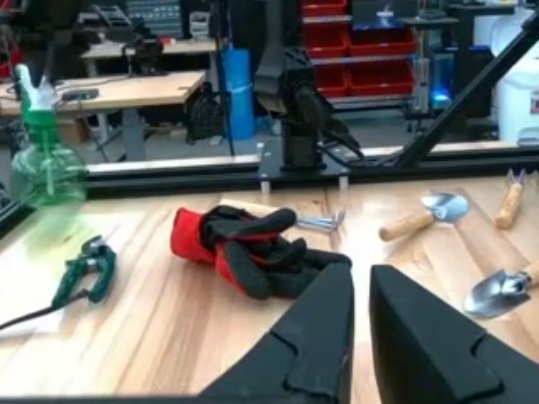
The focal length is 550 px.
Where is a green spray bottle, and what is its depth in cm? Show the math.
Location: (46, 165)
Edges: (49, 80), (49, 204)
Size in pixels = 204 − 80 = 124 px
Real size ≈ 14.8 cm
Depth = focal length × real size / size in pixels = 550 × 14.8 / 124 = 65.6 cm
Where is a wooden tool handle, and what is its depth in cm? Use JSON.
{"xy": [509, 207], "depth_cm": 61.9}
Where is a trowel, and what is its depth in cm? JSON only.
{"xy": [499, 296], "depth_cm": 45.3}
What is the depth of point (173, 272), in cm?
53.6
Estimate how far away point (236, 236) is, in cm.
47.8
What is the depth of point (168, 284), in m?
0.515
